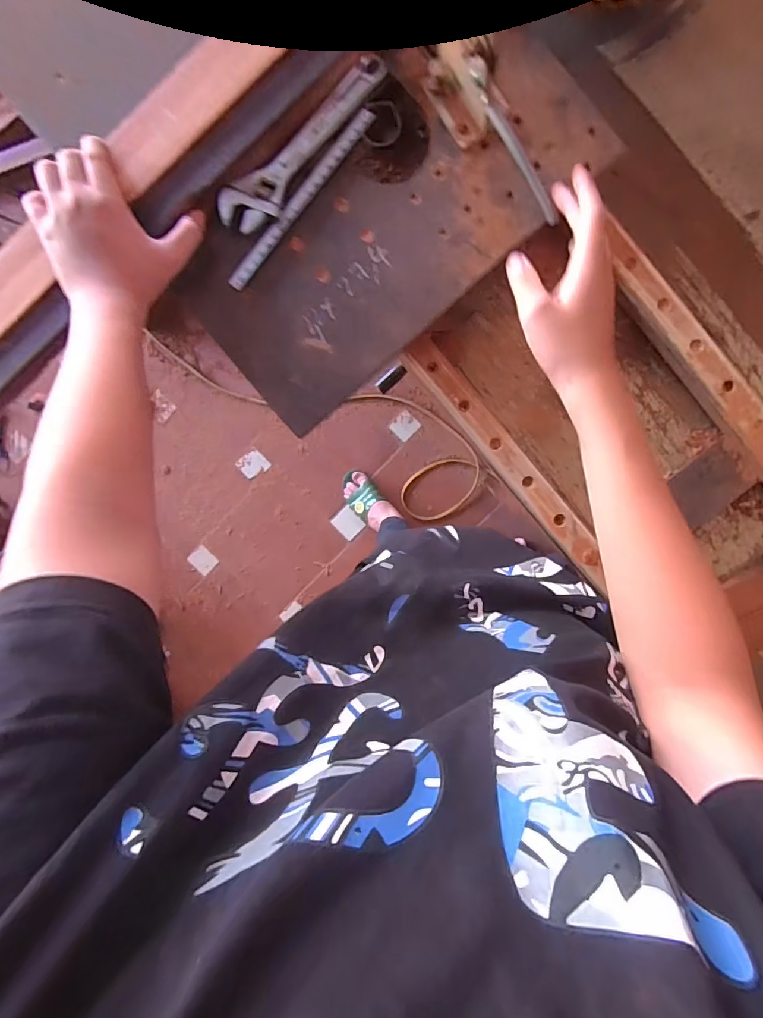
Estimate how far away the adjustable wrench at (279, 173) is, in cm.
43.4
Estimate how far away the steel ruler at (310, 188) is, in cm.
44.1
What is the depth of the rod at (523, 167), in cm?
39.7
